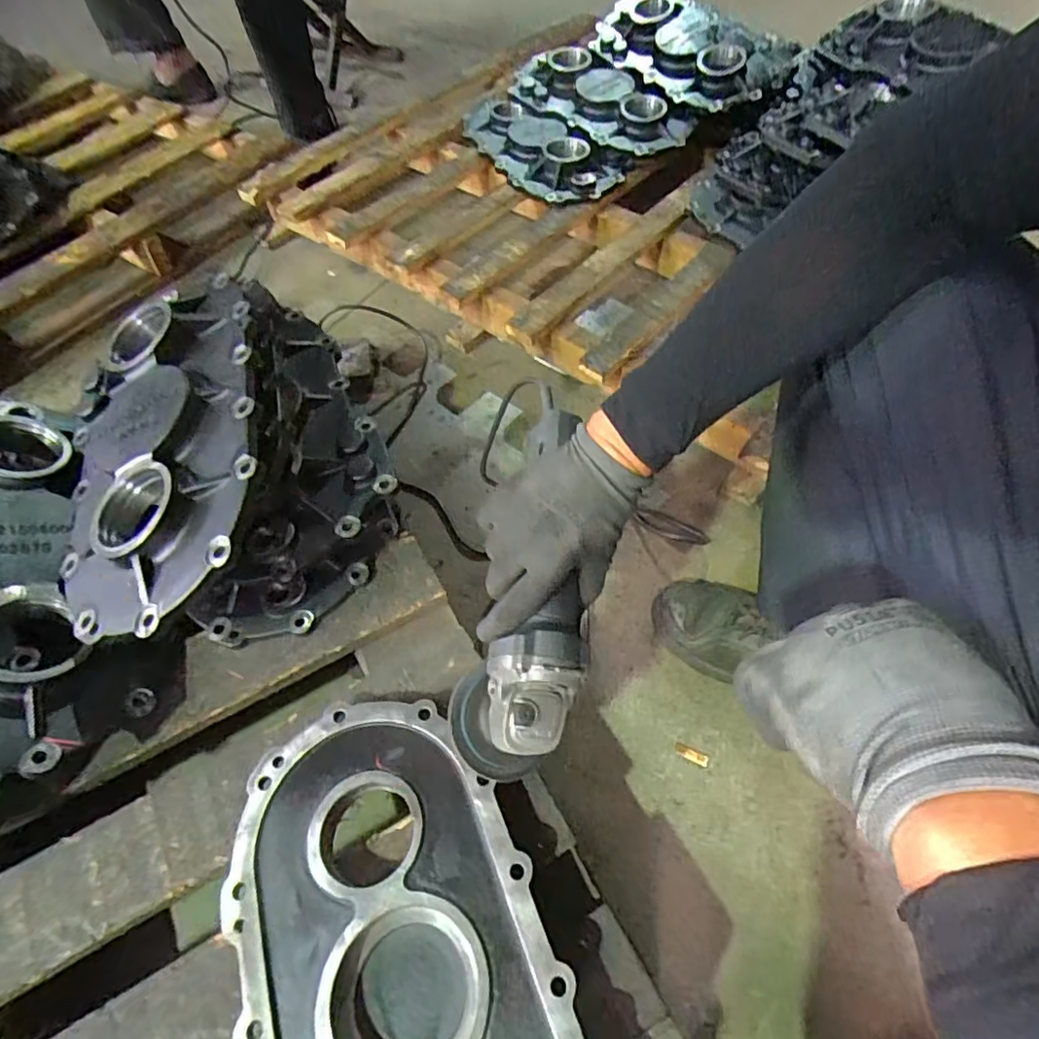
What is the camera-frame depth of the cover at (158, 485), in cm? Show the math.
Edges: (182, 297), (146, 637)
True span across the line of sight ≈ 32.0 cm
Apparent span = √((182 − 146)² + (637 − 297)²) = 342 px
Focal length ≈ 580 px
Depth = focal length × true span / apparent span = 580 × 32.0 / 342 = 54.3 cm
